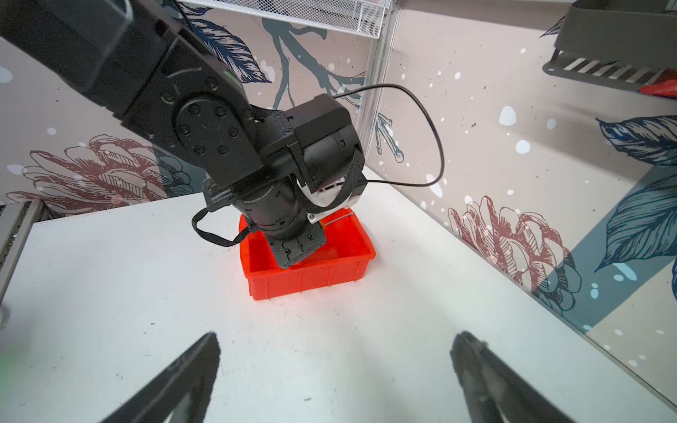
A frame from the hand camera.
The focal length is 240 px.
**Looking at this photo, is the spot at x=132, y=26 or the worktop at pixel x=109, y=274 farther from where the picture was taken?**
the worktop at pixel x=109, y=274

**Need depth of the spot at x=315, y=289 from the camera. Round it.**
38 cm

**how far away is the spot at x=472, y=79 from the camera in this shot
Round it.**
49 cm

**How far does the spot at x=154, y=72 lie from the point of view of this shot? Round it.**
13 cm

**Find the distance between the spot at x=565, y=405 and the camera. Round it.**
30 cm

